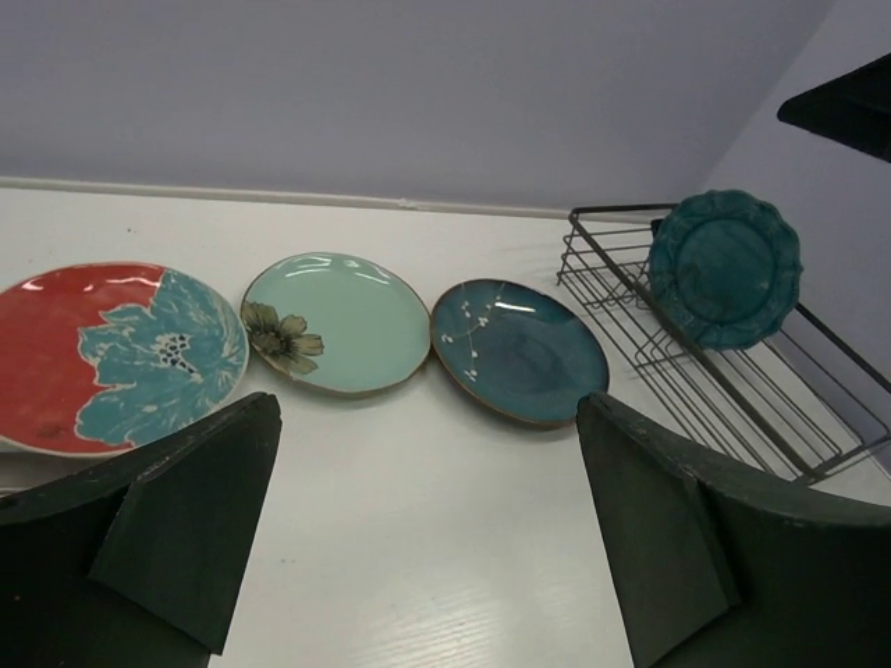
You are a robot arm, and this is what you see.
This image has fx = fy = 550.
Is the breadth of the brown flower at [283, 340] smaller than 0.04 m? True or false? False.
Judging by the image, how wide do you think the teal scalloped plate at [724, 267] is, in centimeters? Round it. 19 cm, roughly.
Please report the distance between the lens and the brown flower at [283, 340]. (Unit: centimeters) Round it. Depth: 53 cm.
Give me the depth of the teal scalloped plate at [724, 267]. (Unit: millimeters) Around 689 mm.
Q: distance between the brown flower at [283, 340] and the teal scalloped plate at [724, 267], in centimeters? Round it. 54 cm or so.
